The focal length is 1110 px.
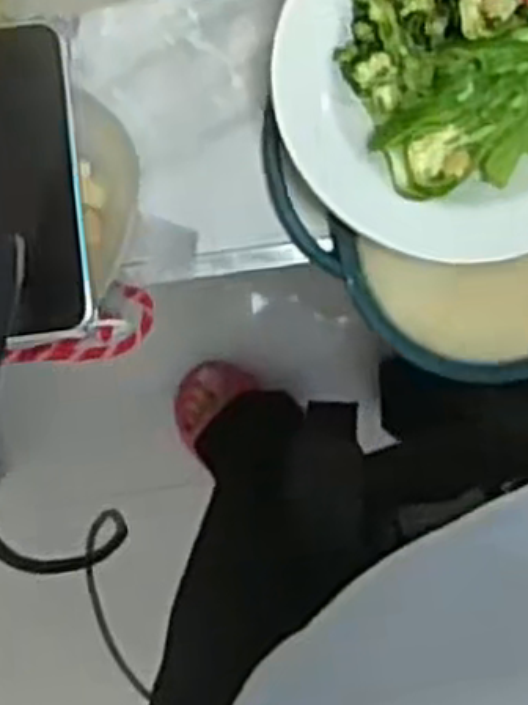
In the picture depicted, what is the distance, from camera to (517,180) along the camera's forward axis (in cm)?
64.3

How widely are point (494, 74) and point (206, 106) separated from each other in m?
0.179

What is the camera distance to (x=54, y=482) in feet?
4.537

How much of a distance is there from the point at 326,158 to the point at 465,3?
0.119 metres

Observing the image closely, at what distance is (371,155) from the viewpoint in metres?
0.635

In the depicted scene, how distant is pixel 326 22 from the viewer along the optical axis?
625 millimetres

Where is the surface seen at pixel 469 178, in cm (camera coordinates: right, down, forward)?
(12.1, -10.2, 64.7)

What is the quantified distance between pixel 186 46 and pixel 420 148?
0.165 metres

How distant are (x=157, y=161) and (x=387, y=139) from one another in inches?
5.81

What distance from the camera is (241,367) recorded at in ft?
4.609

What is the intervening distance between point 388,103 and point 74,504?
0.873 meters

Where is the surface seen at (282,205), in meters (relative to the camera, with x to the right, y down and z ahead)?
(0.011, -0.090, 0.676)

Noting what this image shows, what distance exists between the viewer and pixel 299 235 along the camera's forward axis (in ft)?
2.226

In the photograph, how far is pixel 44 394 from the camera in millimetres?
1379

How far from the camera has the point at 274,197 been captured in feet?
2.220

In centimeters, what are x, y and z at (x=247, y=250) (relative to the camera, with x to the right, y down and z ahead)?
(-1.0, -6.2, 68.1)

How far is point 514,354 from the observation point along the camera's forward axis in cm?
68.5

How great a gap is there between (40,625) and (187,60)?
576mm
